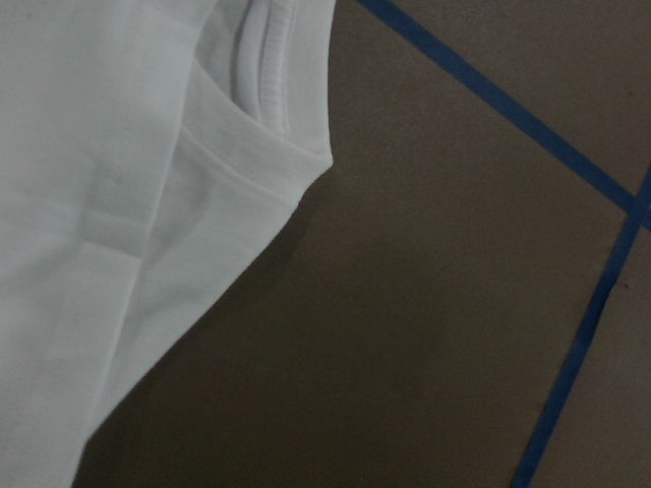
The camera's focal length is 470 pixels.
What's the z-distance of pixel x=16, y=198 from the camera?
That's 15.5 cm.
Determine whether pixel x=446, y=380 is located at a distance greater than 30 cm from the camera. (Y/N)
N.
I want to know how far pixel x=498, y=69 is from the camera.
About 22.0 cm.
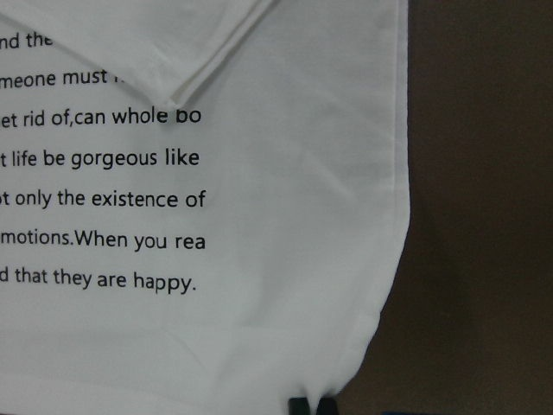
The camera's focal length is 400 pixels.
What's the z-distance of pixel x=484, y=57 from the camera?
That's 19.1 cm.
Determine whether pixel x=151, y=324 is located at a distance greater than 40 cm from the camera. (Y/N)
N.
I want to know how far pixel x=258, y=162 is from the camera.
About 20.8 cm.
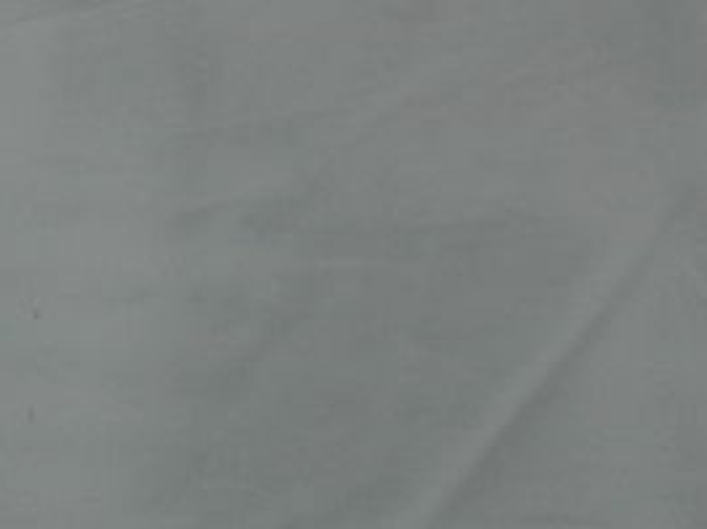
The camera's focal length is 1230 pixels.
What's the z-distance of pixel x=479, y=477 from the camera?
That's 33.5 cm.
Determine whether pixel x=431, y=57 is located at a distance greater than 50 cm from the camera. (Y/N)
N.
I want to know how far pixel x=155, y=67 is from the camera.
About 36.5 cm.
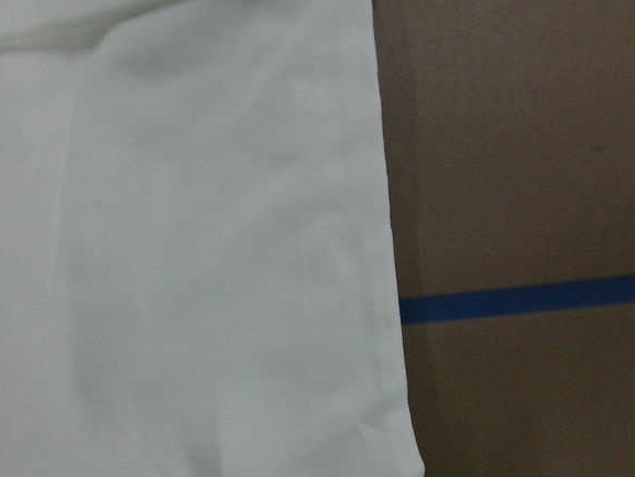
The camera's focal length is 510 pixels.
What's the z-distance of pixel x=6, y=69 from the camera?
That's 21.3 cm.
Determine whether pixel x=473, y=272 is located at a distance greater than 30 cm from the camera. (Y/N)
N.
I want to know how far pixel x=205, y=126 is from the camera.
About 19.6 cm.
